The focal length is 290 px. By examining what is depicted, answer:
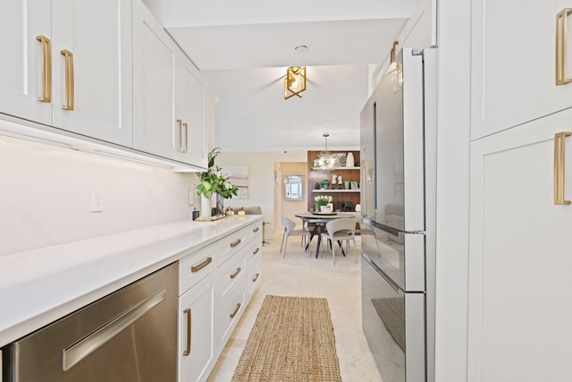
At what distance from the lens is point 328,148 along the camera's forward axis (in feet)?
25.2

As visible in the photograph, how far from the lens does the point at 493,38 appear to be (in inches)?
39.6

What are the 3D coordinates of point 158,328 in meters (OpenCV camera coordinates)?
(-0.48, 0.52, 1.09)

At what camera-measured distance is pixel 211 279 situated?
164cm

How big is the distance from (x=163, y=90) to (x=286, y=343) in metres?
1.96

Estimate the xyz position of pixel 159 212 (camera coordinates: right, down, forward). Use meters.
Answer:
(-0.98, 0.17, 2.21)

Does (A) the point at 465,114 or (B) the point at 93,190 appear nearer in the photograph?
(A) the point at 465,114

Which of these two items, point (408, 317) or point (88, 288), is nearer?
point (88, 288)

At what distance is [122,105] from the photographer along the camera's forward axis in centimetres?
133

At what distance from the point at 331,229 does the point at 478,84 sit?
12.1 ft

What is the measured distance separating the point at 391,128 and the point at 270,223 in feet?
21.8

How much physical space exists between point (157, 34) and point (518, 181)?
1.89 meters

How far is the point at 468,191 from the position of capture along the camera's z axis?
1176 mm

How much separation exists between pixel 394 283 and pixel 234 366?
46.2 inches

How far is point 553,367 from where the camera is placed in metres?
0.74

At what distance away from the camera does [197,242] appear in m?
1.42

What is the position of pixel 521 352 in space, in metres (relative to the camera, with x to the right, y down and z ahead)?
(0.71, 0.49, 0.86)

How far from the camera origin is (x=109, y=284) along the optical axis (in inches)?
31.1

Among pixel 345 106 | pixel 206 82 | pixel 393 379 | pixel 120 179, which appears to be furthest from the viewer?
pixel 345 106

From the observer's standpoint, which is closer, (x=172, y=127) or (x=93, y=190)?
(x=93, y=190)

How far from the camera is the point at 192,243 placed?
1393mm

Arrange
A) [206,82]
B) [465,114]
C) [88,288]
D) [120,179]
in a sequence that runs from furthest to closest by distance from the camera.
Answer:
1. [206,82]
2. [120,179]
3. [465,114]
4. [88,288]

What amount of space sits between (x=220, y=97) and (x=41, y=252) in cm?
391
